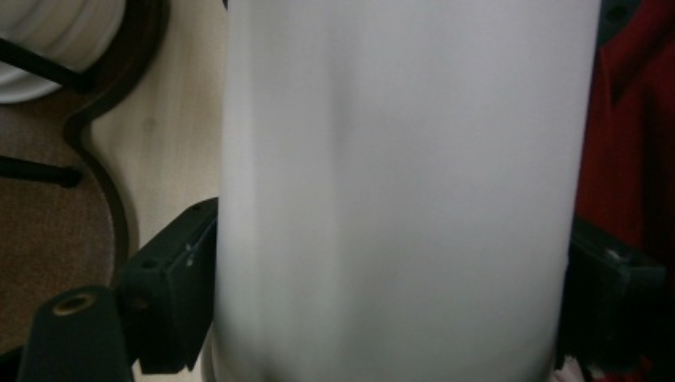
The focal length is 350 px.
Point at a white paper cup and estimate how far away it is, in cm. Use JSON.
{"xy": [398, 191], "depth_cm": 5.3}
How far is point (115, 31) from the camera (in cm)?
13.7
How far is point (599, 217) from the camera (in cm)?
17.5
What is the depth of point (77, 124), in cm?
14.2
